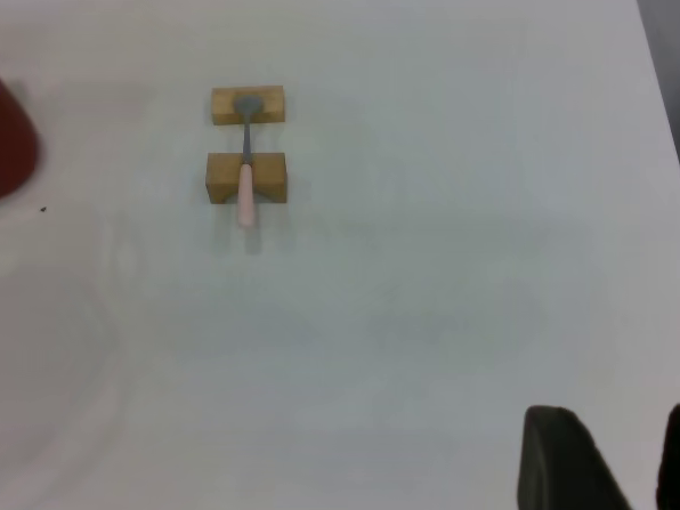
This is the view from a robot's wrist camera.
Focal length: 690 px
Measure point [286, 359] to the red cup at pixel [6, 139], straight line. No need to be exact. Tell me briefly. Roughly 10 in in a straight line.
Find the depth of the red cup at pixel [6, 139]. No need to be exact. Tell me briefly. About 20 in from the camera.
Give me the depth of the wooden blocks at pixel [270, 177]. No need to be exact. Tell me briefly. Estimated at 21 in.
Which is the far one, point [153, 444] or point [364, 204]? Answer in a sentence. I'd go with point [364, 204].
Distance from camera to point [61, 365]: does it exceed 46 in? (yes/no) No.
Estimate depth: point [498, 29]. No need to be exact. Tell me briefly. Somewhere near 26 in.
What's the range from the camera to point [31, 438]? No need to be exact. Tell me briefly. Looks like 18 in.
